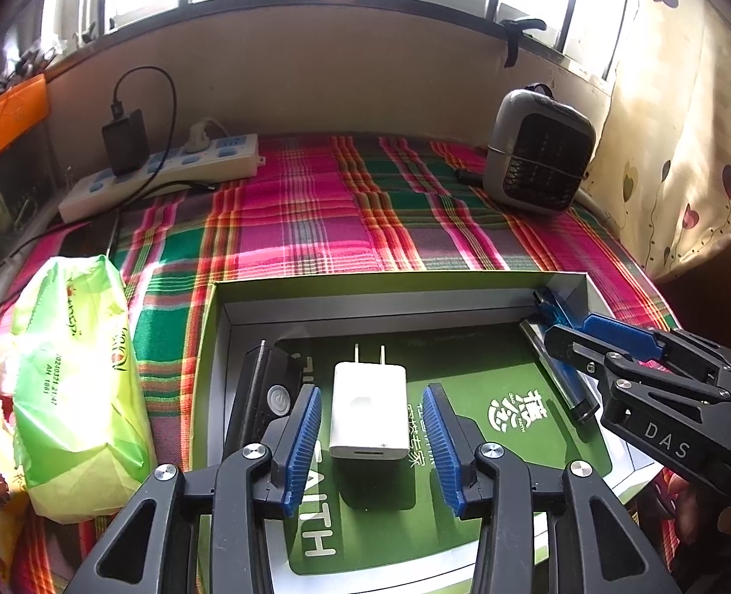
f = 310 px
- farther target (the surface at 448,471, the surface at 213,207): The surface at 213,207
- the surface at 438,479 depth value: 4.7 inches
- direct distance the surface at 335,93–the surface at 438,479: 17.0 inches
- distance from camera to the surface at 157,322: 6.1 inches
